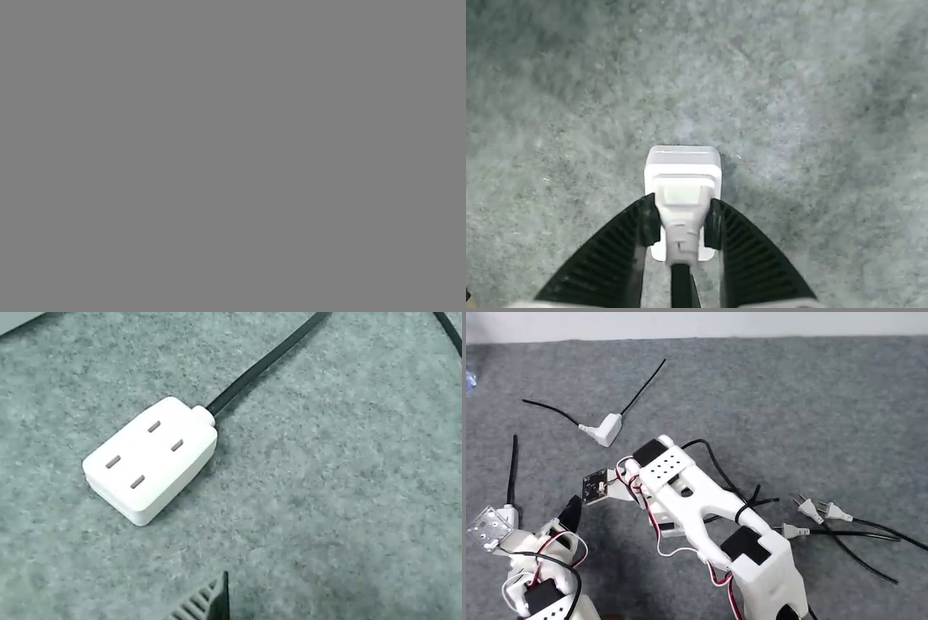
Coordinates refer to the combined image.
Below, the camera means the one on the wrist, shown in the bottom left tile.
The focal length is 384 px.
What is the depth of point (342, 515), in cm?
15.5
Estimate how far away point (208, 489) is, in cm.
14.5
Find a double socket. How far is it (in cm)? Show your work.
Pixel: (152, 456)
Endpoints: (107, 500), (201, 406)
Span in the image = √((201 - 107)² + (500 - 406)²) = 133 px
True span ≈ 4.7 cm
Depth = focal length × true span / span in the image = 384 × 4.7 / 133 = 13.6 cm
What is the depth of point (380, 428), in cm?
17.1
